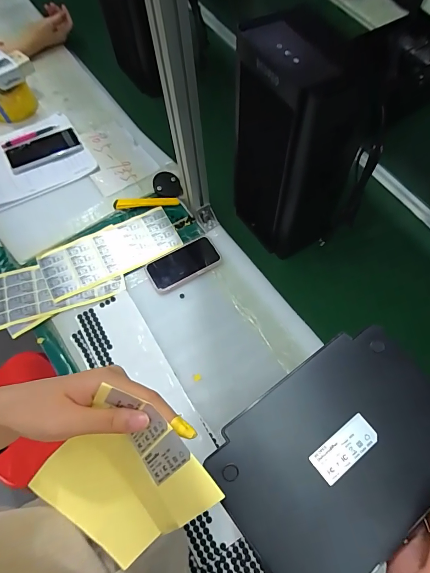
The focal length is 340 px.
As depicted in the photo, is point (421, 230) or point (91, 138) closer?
point (421, 230)

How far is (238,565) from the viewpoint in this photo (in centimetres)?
47.4

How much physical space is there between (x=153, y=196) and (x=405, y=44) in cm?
76.1

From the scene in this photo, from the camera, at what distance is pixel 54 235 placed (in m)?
0.797

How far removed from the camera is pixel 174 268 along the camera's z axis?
28.29 inches

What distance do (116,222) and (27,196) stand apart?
0.210m

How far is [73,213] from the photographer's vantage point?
82.3 cm

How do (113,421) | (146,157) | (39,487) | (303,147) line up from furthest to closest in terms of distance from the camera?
(146,157) > (303,147) > (39,487) > (113,421)

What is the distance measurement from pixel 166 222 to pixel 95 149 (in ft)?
0.929

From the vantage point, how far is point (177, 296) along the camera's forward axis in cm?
70.5

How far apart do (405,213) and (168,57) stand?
58.2cm

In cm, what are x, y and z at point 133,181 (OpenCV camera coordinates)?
(-17.7, -23.3, 85.1)

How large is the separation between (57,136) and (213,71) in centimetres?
42.5

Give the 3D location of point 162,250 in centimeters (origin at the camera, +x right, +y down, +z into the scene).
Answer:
(-10.2, -7.0, 75.6)

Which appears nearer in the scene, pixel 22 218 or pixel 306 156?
pixel 306 156

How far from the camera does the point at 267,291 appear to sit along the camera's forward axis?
0.686 metres

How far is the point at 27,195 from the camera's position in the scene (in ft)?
2.794

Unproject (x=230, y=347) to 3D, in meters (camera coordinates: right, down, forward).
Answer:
(0.036, 0.123, 0.644)

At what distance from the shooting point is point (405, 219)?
77.6 cm

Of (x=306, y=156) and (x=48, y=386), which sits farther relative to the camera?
(x=306, y=156)

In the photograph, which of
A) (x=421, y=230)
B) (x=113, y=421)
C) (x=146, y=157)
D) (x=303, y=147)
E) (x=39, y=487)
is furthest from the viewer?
(x=146, y=157)

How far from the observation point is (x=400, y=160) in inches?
45.81

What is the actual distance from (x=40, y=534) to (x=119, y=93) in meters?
1.132
